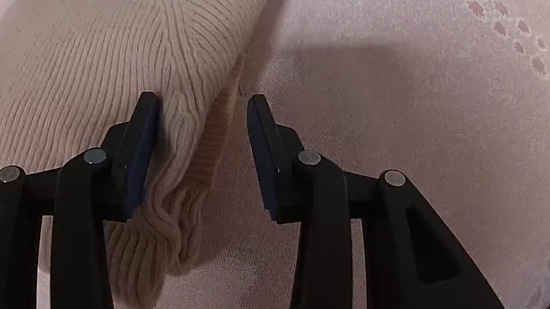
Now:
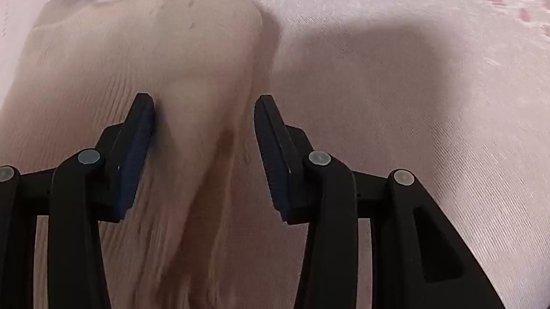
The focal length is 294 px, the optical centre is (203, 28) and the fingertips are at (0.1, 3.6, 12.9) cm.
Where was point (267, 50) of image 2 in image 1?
[272, 12]
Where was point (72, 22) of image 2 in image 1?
out of view
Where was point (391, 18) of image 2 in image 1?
out of view
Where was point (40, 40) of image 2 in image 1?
out of view
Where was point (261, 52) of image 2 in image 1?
[266, 16]
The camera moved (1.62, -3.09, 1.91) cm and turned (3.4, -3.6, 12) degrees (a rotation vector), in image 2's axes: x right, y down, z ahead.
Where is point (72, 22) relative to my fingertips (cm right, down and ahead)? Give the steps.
In image 1: out of view, so can't triangulate
Estimated depth ≈ 24.1 cm
Right of the camera ≈ -11.6 cm
Down from the camera ≈ -0.5 cm
From the fingertips = (right, down, depth) − fingertips = (-11.6, -0.5, 24.1) − (0.1, 3.6, 12.9) = (-11.7, -4.1, 11.2) cm
Between the fingers? no
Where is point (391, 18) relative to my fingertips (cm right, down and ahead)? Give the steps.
In image 1: out of view, so can't triangulate
Estimated depth ≈ 15.6 cm
Right of the camera ≈ 11.7 cm
Down from the camera ≈ -0.6 cm
From the fingertips = (right, down, depth) − fingertips = (11.7, -0.6, 15.6) − (0.1, 3.6, 12.9) = (11.6, -4.2, 2.7) cm
Between the fingers? no
